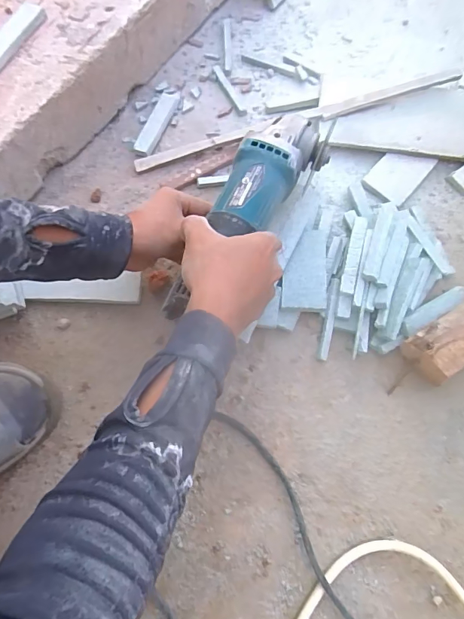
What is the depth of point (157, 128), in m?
0.576
